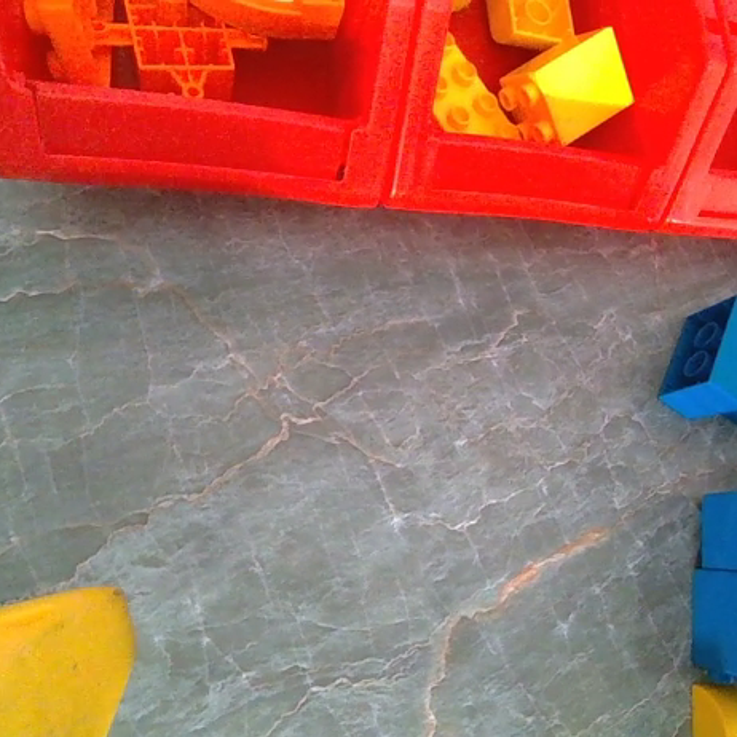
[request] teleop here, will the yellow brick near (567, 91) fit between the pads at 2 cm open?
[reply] no
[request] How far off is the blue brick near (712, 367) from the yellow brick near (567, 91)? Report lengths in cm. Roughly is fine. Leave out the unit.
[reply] 13
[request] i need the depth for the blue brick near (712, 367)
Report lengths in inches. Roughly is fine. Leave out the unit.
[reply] 10
